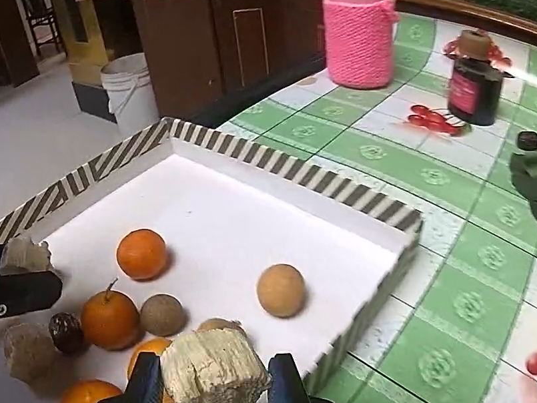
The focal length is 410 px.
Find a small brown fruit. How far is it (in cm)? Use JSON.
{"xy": [162, 316], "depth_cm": 21.2}
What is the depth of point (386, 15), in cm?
34.2
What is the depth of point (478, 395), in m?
0.17
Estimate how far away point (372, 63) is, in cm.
38.2
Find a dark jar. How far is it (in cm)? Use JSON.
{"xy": [473, 96], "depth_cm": 32.0}
